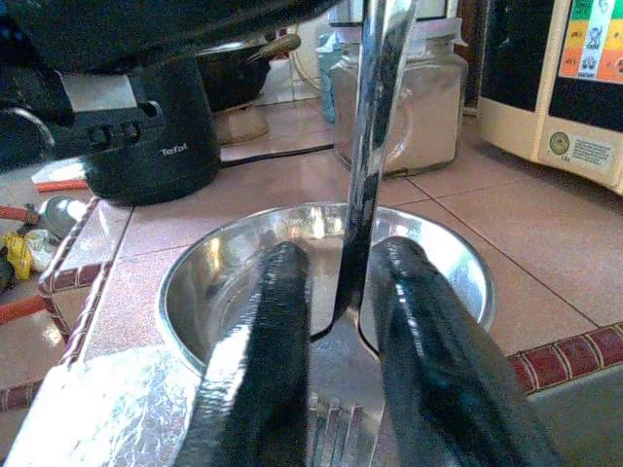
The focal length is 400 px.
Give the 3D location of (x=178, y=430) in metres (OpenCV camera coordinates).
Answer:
(-0.062, 0.094, 0.180)

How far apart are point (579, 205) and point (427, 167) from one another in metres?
0.136

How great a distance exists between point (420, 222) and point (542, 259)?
8.9 cm

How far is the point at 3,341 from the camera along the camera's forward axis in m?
0.410

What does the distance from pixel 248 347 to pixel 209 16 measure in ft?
0.183

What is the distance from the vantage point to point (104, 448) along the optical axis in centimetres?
17.7

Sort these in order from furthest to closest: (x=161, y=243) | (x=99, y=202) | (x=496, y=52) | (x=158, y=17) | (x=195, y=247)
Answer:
(x=99, y=202), (x=496, y=52), (x=161, y=243), (x=195, y=247), (x=158, y=17)

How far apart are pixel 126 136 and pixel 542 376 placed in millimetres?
214

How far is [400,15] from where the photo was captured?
0.064 m

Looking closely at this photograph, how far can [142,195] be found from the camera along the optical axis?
405mm

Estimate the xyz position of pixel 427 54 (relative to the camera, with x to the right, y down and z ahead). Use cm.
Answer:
(10.2, -15.3, 34.6)

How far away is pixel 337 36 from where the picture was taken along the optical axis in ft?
1.306

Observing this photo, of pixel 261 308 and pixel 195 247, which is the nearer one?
pixel 261 308

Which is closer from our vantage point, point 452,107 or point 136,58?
point 136,58

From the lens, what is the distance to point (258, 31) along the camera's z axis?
2.85 inches

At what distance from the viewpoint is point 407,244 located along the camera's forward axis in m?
0.091

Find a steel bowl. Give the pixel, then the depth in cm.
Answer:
[243, 272], 26.2 cm

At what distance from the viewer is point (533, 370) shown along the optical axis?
19.8cm

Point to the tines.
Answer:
(331,428)
